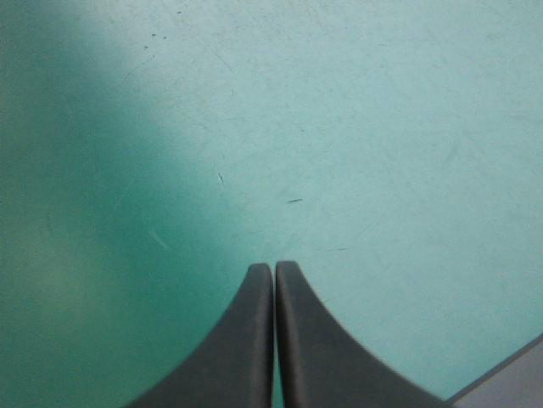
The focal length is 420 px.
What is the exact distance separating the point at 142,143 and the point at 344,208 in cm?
13.1

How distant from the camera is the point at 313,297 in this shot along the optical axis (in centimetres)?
9.5

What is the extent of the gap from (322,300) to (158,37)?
211 mm

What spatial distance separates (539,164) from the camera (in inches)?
9.35

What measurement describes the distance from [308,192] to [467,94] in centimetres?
11.7

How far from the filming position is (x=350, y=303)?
0.215 m

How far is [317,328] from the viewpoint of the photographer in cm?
8.2

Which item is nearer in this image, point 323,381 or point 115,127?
point 323,381

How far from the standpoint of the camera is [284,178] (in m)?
0.247

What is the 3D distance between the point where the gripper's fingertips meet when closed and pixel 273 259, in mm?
108

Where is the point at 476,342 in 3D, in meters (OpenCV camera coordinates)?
(0.099, 0.076, 0.202)

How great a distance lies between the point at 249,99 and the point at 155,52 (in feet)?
0.257

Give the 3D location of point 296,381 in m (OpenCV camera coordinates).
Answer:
(0.004, 0.030, 0.065)

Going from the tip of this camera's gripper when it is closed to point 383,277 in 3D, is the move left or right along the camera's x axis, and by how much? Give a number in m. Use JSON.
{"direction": "right", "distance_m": 0.058}

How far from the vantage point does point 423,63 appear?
272 millimetres

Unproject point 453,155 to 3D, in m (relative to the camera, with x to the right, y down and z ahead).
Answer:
(0.107, -0.016, 0.245)

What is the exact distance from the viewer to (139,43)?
299mm

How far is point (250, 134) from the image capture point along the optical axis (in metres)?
0.260

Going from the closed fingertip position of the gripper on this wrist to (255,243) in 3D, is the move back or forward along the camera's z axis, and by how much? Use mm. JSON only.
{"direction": "forward", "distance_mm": 112}

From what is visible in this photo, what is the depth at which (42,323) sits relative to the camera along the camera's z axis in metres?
0.223

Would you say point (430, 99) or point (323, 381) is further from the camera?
point (430, 99)

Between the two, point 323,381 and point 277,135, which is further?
point 277,135

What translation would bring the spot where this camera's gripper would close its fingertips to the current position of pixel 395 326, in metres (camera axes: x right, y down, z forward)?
(0.061, 0.039, 0.088)

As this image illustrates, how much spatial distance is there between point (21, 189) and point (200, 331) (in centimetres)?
14.2

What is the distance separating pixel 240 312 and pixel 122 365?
0.154 meters
